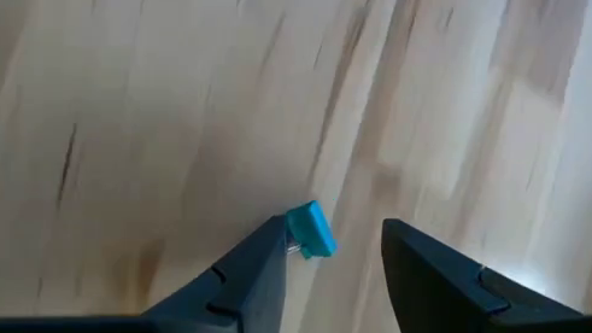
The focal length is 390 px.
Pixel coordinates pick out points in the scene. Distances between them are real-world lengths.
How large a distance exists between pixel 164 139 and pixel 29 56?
3.3 centimetres

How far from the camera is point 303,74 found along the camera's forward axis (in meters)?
0.110

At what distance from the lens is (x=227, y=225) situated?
0.104m

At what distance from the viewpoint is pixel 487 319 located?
0.188ft

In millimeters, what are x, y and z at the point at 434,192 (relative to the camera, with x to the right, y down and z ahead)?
(47, 9, 131)

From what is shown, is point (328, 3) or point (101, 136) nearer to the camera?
point (101, 136)

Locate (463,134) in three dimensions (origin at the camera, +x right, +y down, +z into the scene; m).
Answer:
(0.058, -0.011, 0.135)

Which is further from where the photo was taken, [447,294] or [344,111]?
[344,111]

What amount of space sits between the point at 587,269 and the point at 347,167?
0.130m

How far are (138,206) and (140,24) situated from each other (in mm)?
44

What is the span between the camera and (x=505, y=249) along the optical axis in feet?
0.479

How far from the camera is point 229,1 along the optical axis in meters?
0.101

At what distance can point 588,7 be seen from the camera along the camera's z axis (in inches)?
6.20

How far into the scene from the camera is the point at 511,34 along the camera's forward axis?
0.141 metres

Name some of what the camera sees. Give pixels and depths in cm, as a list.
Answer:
- small blue block [310, 231]: 10.8 cm

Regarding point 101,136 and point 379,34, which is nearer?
point 101,136

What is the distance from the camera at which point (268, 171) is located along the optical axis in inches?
4.24

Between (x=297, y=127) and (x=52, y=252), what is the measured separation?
67 millimetres
